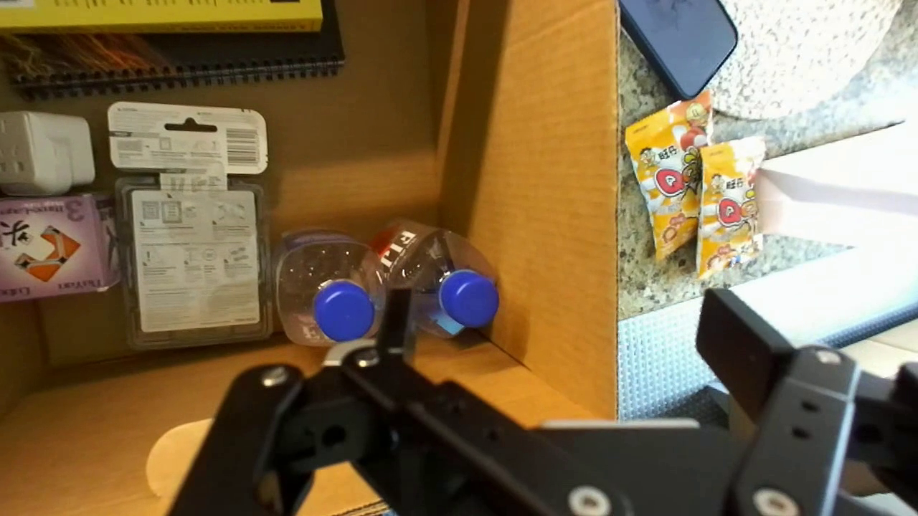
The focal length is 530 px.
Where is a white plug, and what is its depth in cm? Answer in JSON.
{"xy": [43, 151], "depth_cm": 31.6}
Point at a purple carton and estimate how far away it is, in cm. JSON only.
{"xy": [54, 246], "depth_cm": 32.1}
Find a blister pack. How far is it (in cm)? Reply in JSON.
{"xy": [197, 251], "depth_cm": 38.7}
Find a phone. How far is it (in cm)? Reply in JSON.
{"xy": [681, 43], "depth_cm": 38.7}
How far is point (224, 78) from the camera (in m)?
0.388
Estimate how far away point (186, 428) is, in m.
0.239
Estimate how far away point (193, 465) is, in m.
0.084
